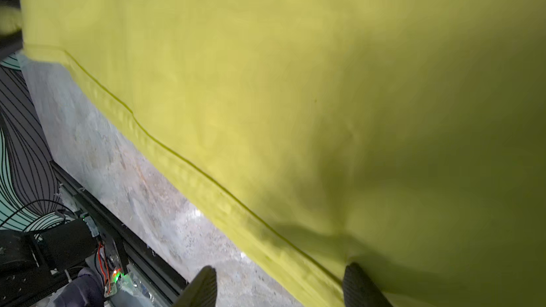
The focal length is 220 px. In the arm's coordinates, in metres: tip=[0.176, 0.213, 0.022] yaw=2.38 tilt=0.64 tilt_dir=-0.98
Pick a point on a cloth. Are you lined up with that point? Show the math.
Cloth: pixel (329, 92)
Going straight down, the gripper lands at: (301, 246)
Error right in the picture: about 0.010 m
Error up in the picture: about 0.072 m
Picture right, in the arm's axes = (cos(yaw), sin(yaw)) = (cos(2.38), sin(2.38)) = (-0.724, 0.690)
Picture up, in the arm's axes = (-sin(yaw), cos(yaw)) = (-0.690, -0.724)
Move = error right * picture right + error up * picture up = 0.010 * (-0.724, 0.690) + 0.072 * (-0.690, -0.724) = (-0.057, -0.045) m
New position = tip + move = (0.176, 0.213) + (-0.057, -0.045) = (0.119, 0.168) m
Length of the move = sqrt((-0.057)^2 + (-0.045)^2) = 0.073 m
Lined up (within 0.02 m)? 0.073 >= 0.02, so no
